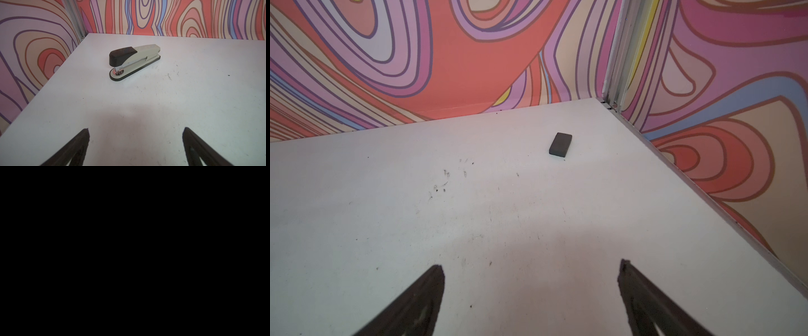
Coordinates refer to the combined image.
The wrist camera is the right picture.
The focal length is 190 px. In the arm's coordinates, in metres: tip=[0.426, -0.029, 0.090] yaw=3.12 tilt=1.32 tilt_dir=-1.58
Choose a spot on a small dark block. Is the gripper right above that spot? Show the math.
Small dark block: pixel (560, 144)
Where the gripper would land: (531, 318)
Gap right in the picture ≈ 0.049 m
Gap up in the picture ≈ 0.200 m
Picture right, in the arm's axes = (cos(yaw), sin(yaw)) = (cos(3.12), sin(3.12)) = (-1.000, 0.022)
Picture up, in the arm's axes = (-sin(yaw), cos(yaw)) = (-0.022, -1.000)
Move = gap right × picture right + gap up × picture up = 0.049 × (-1.000, 0.022) + 0.200 × (-0.022, -1.000) = (-0.053, -0.199) m
Target = tip + move = (0.426, -0.029) + (-0.053, -0.199) = (0.373, -0.228) m
Distance to move = √((-0.053)² + (-0.199)²) = 0.206 m
Lined up (within 0.02 m)? 0.206 ≥ 0.02, so no
